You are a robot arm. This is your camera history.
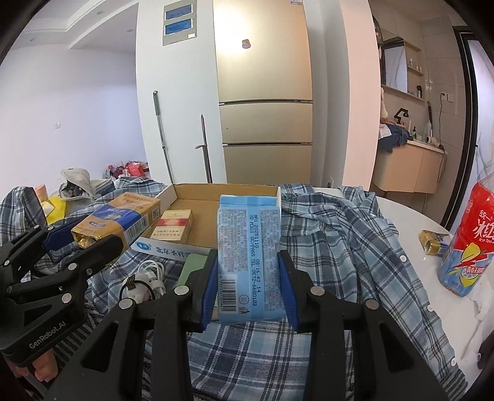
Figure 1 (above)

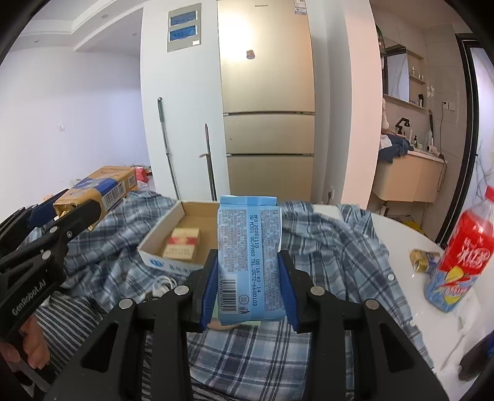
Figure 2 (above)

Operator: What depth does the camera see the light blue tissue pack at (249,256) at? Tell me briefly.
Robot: 107 millimetres from the camera.
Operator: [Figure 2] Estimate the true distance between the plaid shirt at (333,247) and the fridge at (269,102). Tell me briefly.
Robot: Estimated: 885 millimetres.
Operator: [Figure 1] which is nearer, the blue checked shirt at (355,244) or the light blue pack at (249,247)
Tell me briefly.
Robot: The light blue pack, I think.
